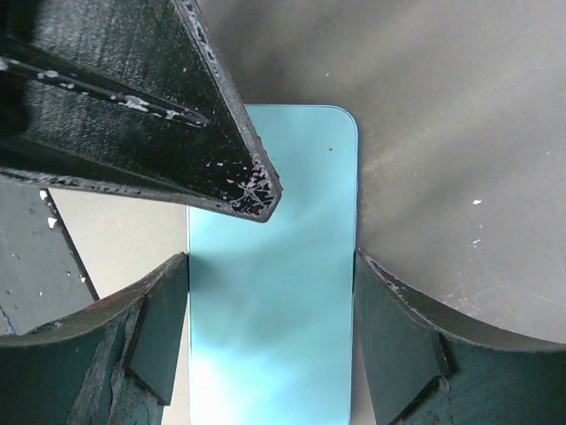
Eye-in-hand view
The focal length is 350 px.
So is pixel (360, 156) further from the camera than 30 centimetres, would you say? no
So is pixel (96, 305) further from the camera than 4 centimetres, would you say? yes
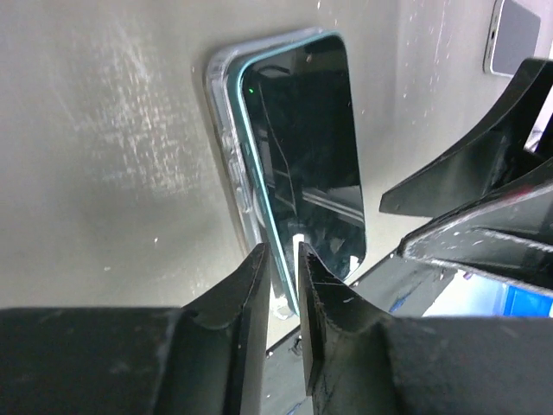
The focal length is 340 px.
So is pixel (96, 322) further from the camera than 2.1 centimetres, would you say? yes
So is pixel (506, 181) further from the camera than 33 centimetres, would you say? no
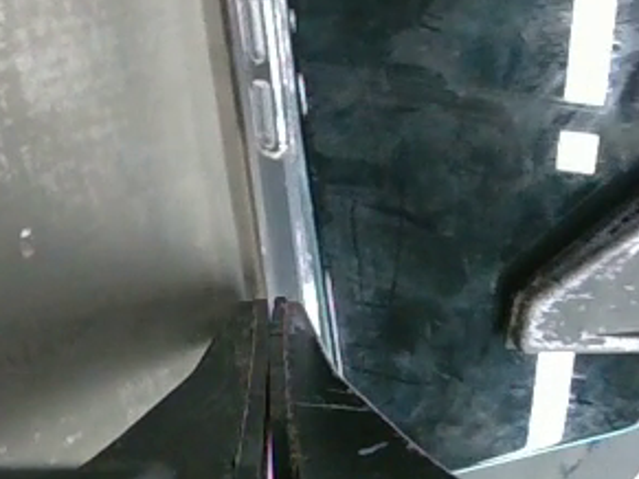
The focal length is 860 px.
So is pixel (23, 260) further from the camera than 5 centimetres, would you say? yes
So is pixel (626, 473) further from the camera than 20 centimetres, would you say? yes
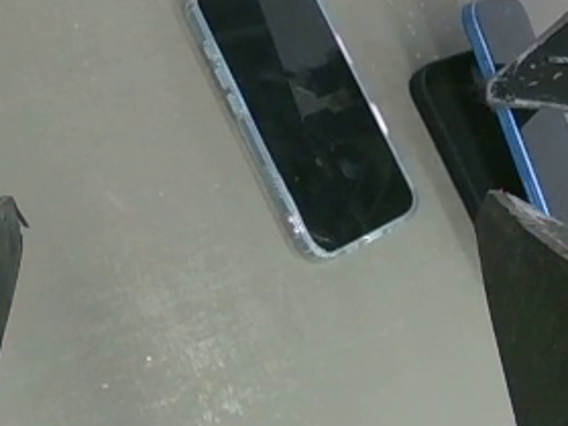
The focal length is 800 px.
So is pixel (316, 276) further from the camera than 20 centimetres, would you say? yes
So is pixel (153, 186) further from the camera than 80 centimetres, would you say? no
